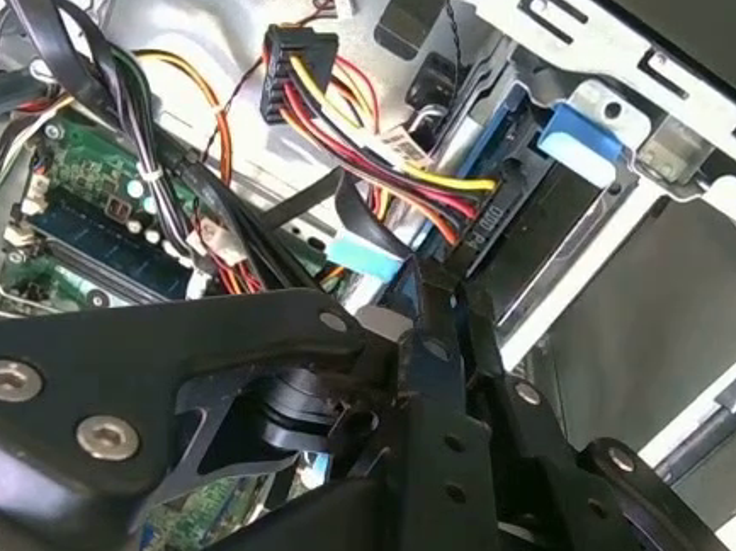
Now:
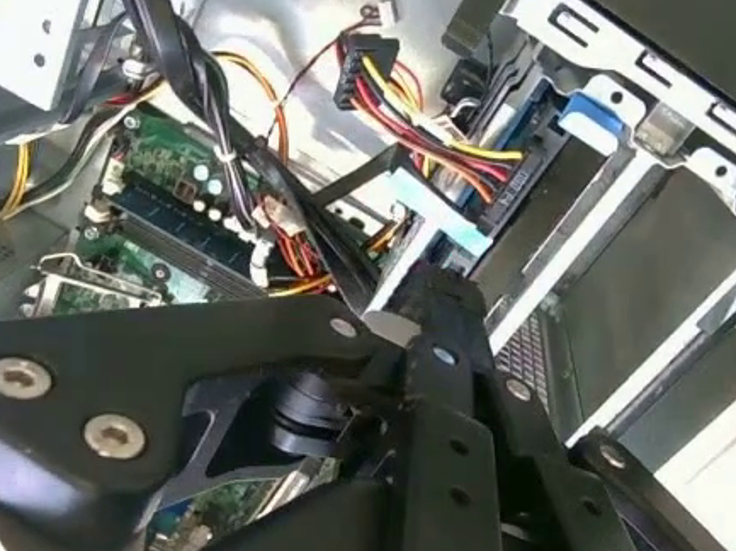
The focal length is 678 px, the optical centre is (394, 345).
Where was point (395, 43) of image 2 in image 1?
[333, 39]
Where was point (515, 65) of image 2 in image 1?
[489, 65]
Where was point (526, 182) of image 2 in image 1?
[500, 220]
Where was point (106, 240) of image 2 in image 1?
[33, 264]
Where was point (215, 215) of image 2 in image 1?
[152, 237]
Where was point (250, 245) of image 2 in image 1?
[189, 273]
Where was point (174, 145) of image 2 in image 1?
[104, 157]
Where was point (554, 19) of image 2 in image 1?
[527, 5]
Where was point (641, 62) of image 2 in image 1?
[646, 64]
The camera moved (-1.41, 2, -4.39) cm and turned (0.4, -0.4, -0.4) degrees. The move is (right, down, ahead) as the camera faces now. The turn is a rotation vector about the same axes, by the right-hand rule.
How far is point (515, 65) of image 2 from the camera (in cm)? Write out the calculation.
Match in image 1: (489, 65)
Lens distortion: small
Without the rotation = (489, 65) rotated by (-0.4, 0.4, 0.4) degrees = (495, 71)
Disparity in x = 495 - 515 = -20 px
Pixels from centre = 495 - 394 = 101 px
Depth = (focal length * move right - pixels from centre * move ahead) / disparity = (678 * (-1.41) - 101 * (-4.39)) / (-20) = (-955.98 - (-443.39)) / (-20) = -512.59 / (-20) = 25.6 cm
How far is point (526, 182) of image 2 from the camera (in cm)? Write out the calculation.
Match in image 1: (500, 220)
Lens distortion: small
Without the rotation = (500, 220) rotated by (-0.4, 0.4, 0.4) degrees = (506, 226)
Disparity in y = 226 - 182 = 44 px
Pixels from centre = 226 - 345 = -119 px
Depth = (focal length * move down - pixels from centre * move ahead) / disparity = (678 * 2 - (-119) * (-4.39)) / 44 = (1356 - 522.41) / 44 = 833.59 / 44 = 18.9 cm
